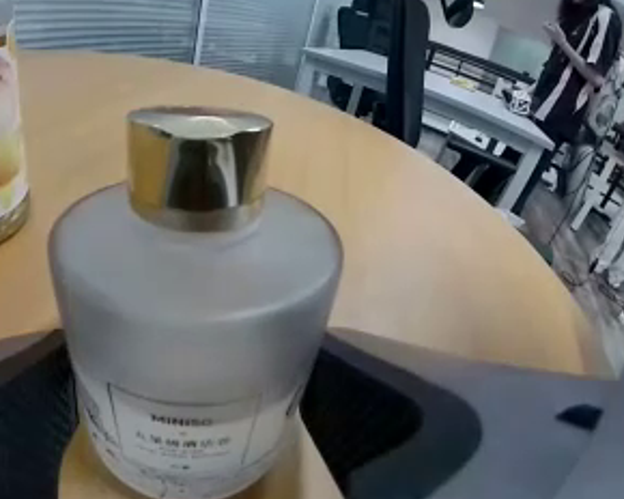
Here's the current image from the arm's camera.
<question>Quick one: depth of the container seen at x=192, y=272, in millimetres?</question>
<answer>55 millimetres</answer>
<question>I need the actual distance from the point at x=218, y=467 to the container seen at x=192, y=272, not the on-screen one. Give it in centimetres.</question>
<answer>5.5 centimetres</answer>
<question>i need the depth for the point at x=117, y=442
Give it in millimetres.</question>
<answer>67 millimetres</answer>
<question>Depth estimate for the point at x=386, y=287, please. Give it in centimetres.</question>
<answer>20.7 centimetres</answer>
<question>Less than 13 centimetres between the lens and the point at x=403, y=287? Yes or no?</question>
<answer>No</answer>
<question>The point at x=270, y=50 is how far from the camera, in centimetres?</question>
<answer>145.2 centimetres</answer>
